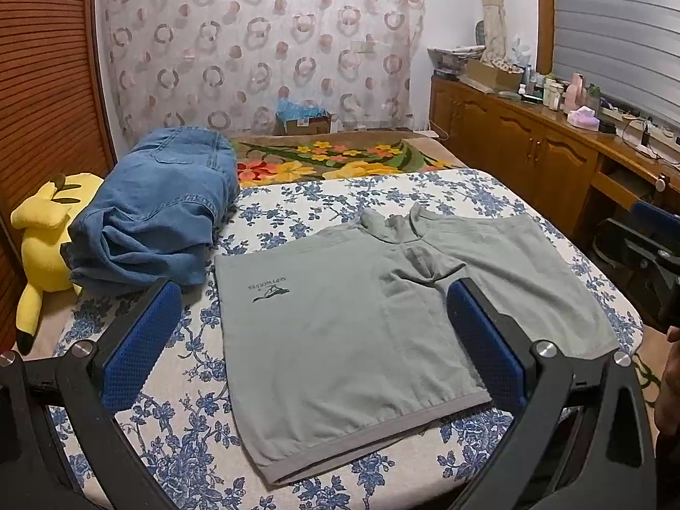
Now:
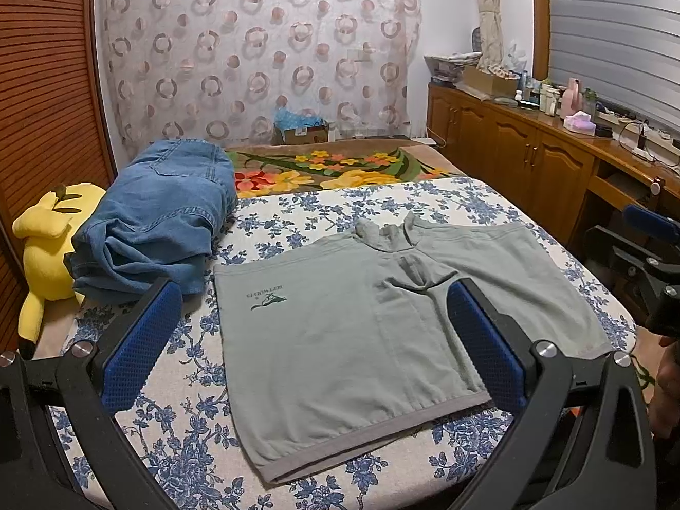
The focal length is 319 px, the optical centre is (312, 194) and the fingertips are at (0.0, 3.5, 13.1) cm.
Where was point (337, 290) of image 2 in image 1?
[342, 282]
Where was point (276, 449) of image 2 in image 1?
[279, 448]
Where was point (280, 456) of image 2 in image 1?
[283, 456]
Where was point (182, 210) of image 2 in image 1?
[183, 198]
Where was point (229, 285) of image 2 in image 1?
[230, 276]
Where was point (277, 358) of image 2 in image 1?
[280, 352]
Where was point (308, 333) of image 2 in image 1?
[312, 327]
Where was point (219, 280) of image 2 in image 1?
[219, 271]
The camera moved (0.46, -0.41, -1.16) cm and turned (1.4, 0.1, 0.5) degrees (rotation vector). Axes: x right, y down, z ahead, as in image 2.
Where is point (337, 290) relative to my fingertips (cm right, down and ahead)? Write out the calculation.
Same point in image 1: (342, 282)
Lens distortion: small
Corrected for the turn = (342, 282) rotated by (-1.4, -0.1, -0.5) degrees = (342, 290)
Shift in x = 342 - 337 = 5 px, too small to triangulate
Depth ≈ 33.9 cm
Right of the camera ≈ 2.7 cm
Down from the camera ≈ 10.6 cm
From the fingertips = (right, down, depth) - fingertips = (2.7, 10.6, 33.9) - (0.0, 3.5, 13.1) = (2.7, 7.1, 20.8) cm
Between the fingers? no
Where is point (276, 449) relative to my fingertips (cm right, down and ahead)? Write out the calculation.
Same point in image 1: (279, 448)
Lens distortion: too large to triangulate
Depth ≈ 17.5 cm
Right of the camera ≈ -2.7 cm
Down from the camera ≈ 18.6 cm
From the fingertips = (right, down, depth) - fingertips = (-2.7, 18.6, 17.5) - (0.0, 3.5, 13.1) = (-2.7, 15.1, 4.4) cm
Between the fingers? no
